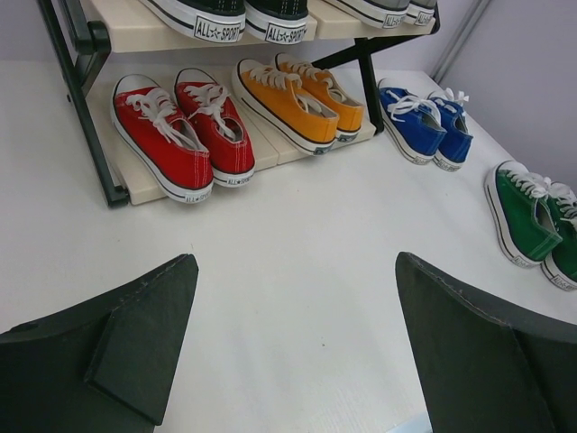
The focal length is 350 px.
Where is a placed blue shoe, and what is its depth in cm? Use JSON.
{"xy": [411, 116], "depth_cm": 68.9}
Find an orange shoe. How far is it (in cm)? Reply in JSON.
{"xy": [271, 92], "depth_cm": 58.1}
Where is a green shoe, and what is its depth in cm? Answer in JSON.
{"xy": [516, 191], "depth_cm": 62.2}
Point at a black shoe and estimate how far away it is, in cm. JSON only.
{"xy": [207, 20], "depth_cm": 28.0}
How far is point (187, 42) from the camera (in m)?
0.326
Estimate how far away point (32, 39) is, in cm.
56.5
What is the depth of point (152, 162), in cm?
44.4
